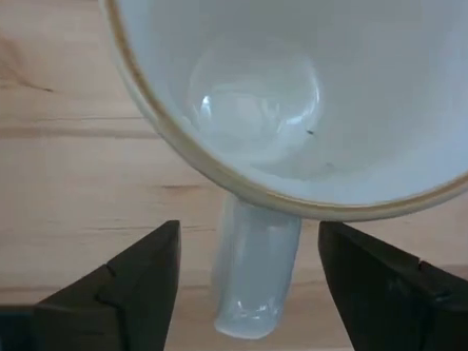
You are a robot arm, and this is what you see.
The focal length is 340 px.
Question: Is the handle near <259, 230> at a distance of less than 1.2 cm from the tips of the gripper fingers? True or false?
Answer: false

